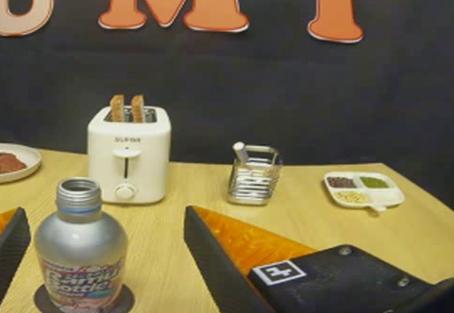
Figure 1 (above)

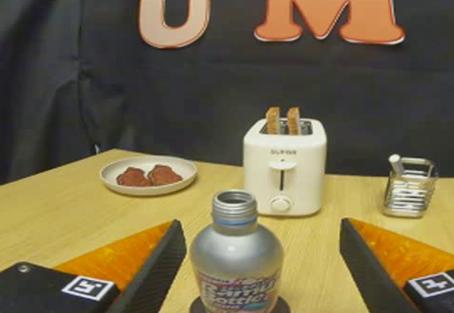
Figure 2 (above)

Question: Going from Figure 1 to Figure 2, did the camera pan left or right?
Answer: left

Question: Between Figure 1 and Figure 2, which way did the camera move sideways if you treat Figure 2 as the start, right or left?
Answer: right

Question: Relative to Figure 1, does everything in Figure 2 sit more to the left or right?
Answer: right

